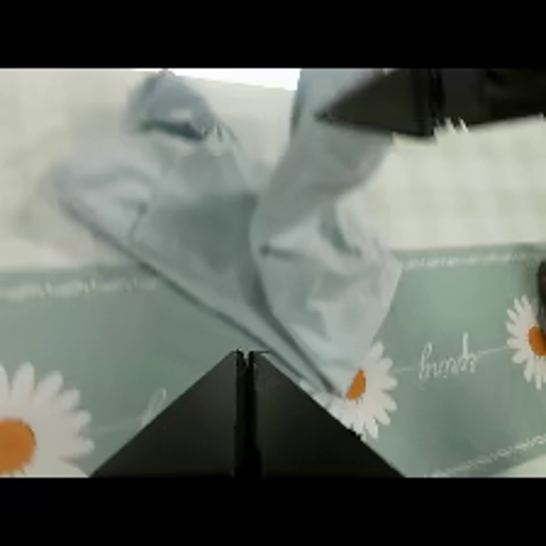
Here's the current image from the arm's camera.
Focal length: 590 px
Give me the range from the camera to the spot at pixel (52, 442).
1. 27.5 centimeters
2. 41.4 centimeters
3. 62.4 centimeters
2. 41.4 centimeters

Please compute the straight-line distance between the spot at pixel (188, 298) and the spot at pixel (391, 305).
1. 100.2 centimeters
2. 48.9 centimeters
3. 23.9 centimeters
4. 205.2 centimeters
3. 23.9 centimeters

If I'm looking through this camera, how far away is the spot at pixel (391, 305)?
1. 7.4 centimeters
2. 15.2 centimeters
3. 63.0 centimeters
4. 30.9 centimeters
3. 63.0 centimeters

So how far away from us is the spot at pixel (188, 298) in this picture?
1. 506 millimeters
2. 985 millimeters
1. 506 millimeters

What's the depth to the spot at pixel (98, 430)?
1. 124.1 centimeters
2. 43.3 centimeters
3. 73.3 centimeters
2. 43.3 centimeters

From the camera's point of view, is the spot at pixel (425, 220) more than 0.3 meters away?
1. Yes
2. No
1. Yes

